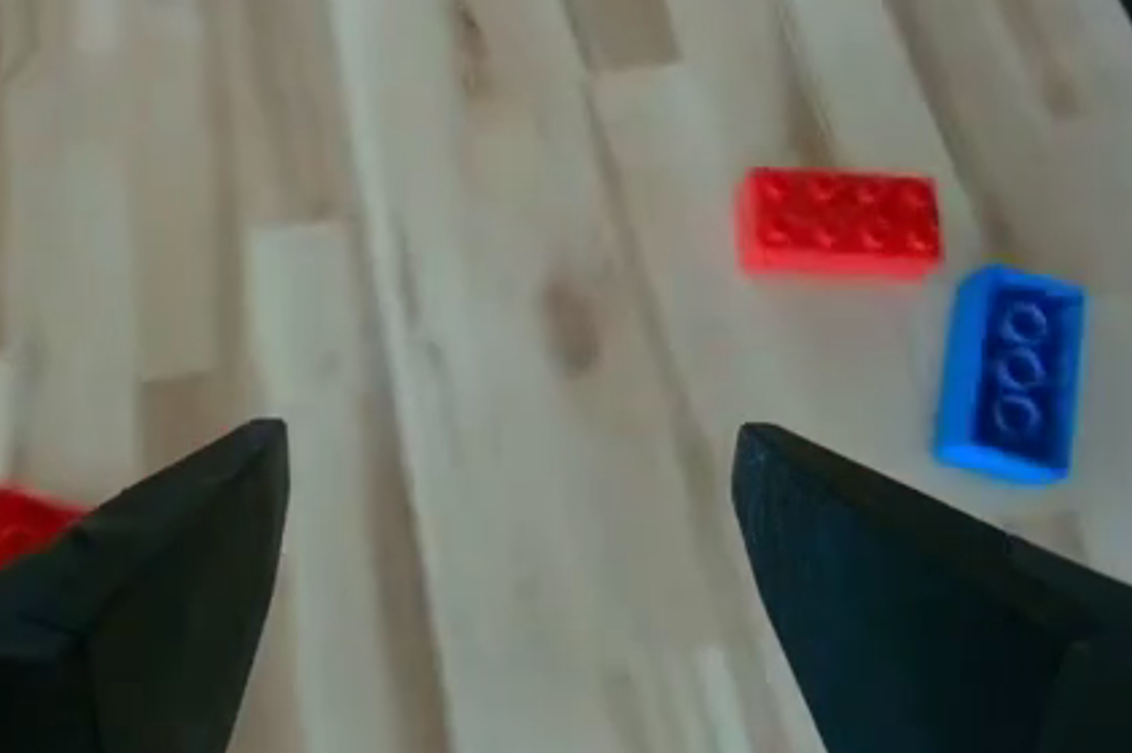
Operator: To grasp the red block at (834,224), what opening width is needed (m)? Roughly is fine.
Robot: Around 0.03 meters across.
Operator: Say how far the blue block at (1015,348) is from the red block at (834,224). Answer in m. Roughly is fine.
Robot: The distance is about 0.07 meters.
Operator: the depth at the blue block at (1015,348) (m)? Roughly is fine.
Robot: It's roughly 0.28 meters from the lens.
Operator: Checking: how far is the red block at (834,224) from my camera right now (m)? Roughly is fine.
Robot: That's 0.29 meters.
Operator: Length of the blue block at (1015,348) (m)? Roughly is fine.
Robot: 0.07 meters, roughly.
